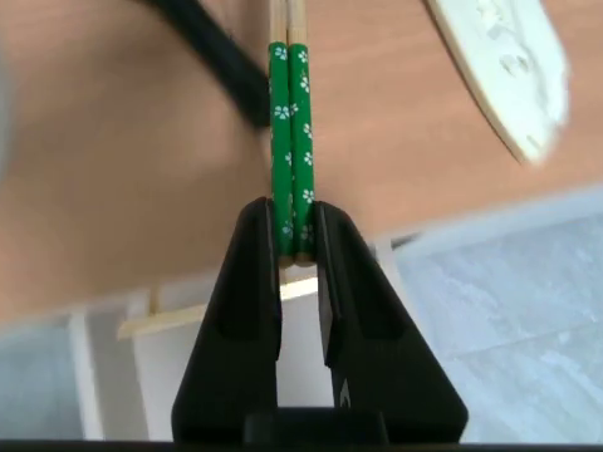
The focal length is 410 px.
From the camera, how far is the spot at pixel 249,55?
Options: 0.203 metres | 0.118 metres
0.203 metres

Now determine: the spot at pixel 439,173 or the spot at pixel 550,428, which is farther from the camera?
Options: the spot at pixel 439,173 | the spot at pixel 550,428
the spot at pixel 550,428

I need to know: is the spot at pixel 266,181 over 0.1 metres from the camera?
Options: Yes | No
Yes

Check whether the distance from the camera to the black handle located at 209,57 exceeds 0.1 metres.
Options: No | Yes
Yes

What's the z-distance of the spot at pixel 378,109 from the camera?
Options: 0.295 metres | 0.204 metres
0.204 metres

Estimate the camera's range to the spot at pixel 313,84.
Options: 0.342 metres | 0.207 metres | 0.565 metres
0.207 metres

